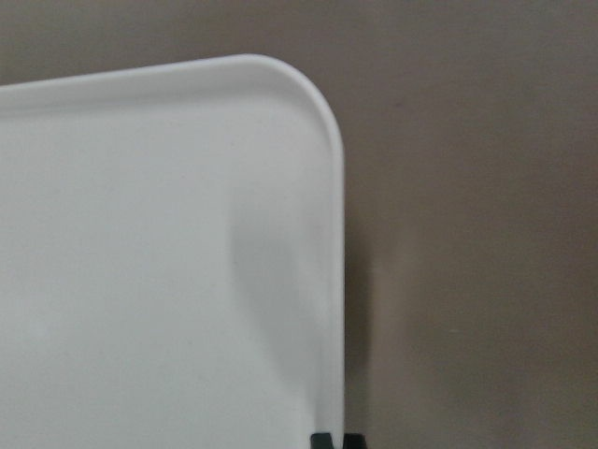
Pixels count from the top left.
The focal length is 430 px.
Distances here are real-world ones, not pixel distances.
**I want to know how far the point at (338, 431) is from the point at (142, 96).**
6.5in.

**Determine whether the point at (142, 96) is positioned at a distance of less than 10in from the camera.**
Yes.

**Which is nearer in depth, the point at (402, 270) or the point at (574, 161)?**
The point at (574, 161).

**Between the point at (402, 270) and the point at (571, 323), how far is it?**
3.3in.

